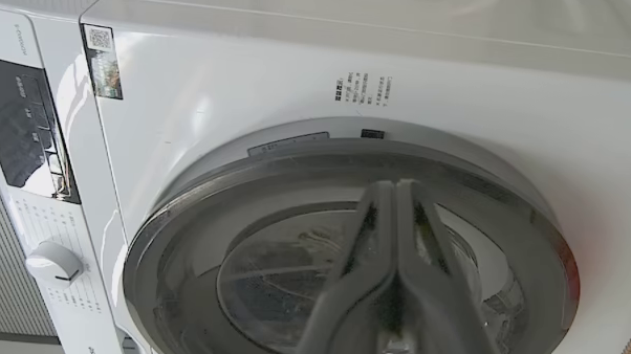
depth of point [589, 127] (metres) ... 0.41
distance point [589, 127] to point [602, 91] (metres) ... 0.04
camera range to point [188, 330] (metres) ... 0.60
